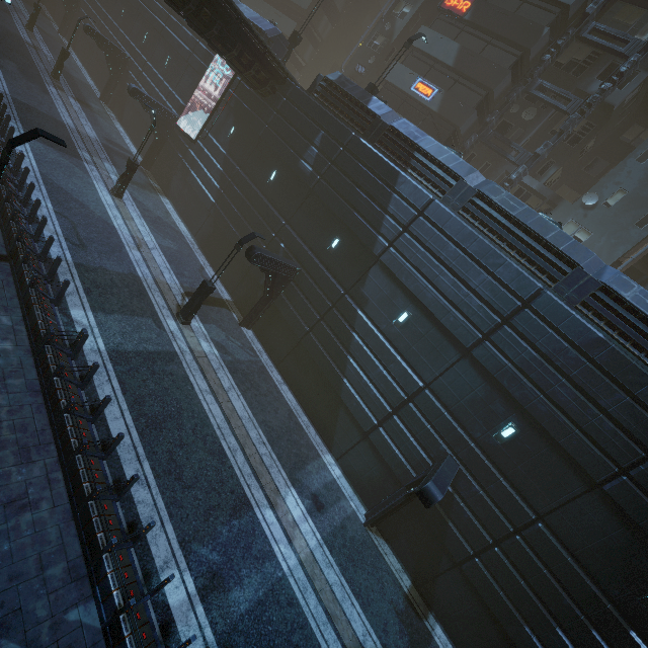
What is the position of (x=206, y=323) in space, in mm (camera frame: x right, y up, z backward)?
(-6172, 26, -16953)

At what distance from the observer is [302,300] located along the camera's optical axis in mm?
17812

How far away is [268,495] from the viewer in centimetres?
1189

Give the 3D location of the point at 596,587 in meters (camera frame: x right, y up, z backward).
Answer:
(9.15, -8.84, -10.86)

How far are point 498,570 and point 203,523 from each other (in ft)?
35.9

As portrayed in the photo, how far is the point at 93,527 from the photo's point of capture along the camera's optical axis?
724 cm

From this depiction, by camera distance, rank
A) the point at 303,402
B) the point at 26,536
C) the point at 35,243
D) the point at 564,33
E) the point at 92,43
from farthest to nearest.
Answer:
1. the point at 92,43
2. the point at 564,33
3. the point at 303,402
4. the point at 35,243
5. the point at 26,536

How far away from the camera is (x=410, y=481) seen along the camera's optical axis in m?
13.9

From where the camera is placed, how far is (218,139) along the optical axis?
2302cm

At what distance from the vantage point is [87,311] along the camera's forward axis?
483 inches

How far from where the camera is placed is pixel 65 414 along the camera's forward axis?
8.44 meters

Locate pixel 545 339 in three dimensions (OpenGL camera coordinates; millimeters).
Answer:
(8210, -582, -12023)

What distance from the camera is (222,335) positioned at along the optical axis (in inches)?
676

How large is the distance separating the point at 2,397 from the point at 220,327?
9.71 metres

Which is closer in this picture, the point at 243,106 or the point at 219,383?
the point at 219,383

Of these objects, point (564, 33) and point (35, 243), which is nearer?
point (35, 243)

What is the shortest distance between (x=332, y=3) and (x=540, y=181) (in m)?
32.0

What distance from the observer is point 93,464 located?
827 centimetres

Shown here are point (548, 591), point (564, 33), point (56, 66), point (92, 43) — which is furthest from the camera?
point (92, 43)

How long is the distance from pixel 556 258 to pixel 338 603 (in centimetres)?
1463

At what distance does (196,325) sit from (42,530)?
33.4 ft

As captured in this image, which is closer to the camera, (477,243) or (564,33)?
(477,243)

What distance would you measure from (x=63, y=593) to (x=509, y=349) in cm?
1463
